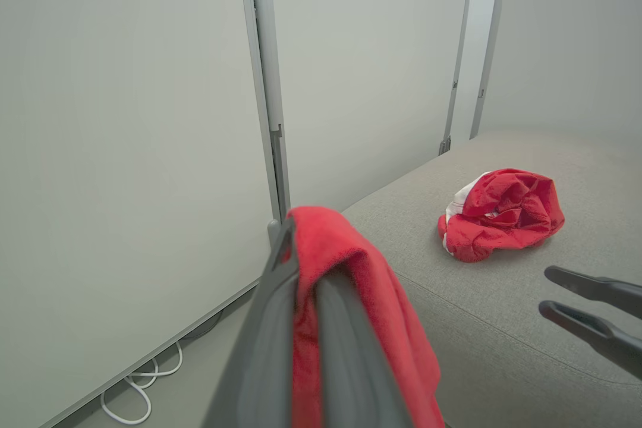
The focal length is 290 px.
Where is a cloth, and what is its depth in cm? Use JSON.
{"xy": [503, 214], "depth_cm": 44.5}
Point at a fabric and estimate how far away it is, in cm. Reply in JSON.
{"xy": [527, 378], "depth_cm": 34.3}
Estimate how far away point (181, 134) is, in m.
0.57
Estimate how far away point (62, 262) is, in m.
0.49
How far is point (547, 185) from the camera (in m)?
0.46
